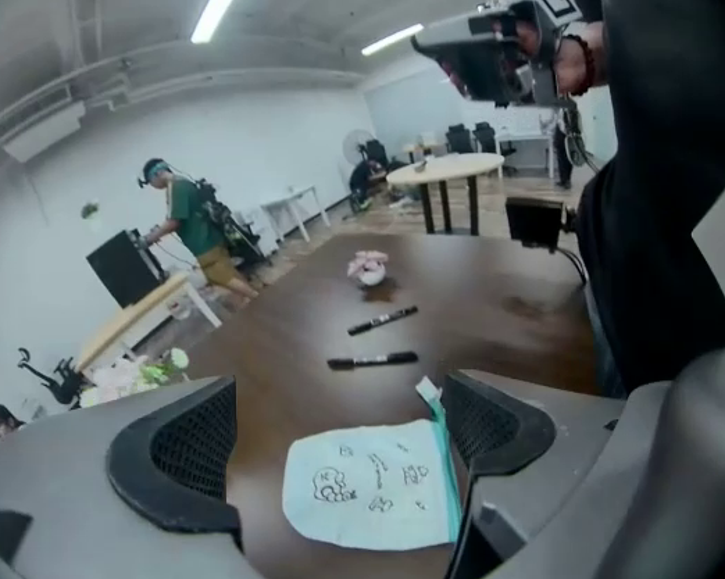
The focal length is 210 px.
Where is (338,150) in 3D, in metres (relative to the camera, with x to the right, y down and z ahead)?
(-0.480, -2.962, 3.912)

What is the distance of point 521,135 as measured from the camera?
2757mm

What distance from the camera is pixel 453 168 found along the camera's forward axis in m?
1.325

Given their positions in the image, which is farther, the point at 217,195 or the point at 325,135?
the point at 325,135

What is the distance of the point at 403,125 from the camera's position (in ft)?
13.275

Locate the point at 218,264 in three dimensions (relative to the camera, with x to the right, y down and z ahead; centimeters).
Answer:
(-121.2, -19.8, 153.6)

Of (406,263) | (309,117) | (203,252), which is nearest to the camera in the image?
(406,263)

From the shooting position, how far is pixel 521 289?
1.174 ft

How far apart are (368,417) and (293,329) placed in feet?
0.855

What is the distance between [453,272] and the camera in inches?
18.00

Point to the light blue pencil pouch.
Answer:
(379, 488)

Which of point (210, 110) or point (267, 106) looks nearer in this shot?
point (210, 110)

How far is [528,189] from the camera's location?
253.7 cm

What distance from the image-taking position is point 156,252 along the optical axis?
1.972 m

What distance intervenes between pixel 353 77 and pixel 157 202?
457.3 centimetres

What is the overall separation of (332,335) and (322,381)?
0.331 feet

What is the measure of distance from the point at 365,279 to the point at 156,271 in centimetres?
175.9

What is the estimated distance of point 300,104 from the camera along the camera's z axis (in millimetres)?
3021
